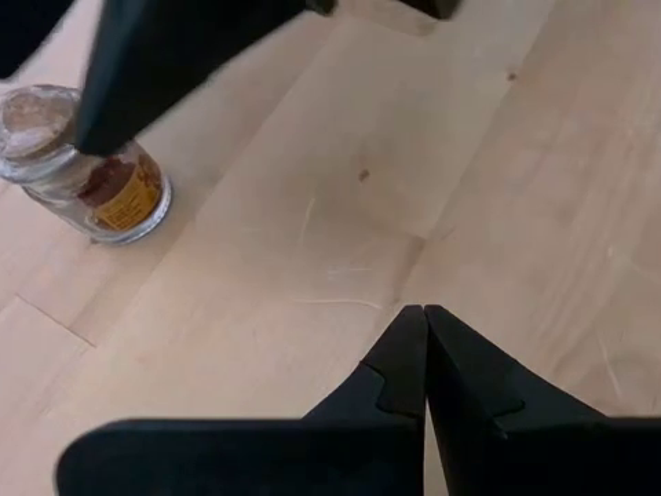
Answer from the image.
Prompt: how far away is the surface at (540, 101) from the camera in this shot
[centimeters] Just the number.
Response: 19.0

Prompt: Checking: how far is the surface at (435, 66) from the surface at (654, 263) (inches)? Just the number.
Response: 5.0

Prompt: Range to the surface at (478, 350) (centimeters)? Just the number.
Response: 7.5

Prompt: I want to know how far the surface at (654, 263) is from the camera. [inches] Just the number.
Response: 6.1

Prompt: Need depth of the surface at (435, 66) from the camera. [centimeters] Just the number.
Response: 20.7

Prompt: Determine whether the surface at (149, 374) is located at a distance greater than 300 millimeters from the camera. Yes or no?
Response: No.

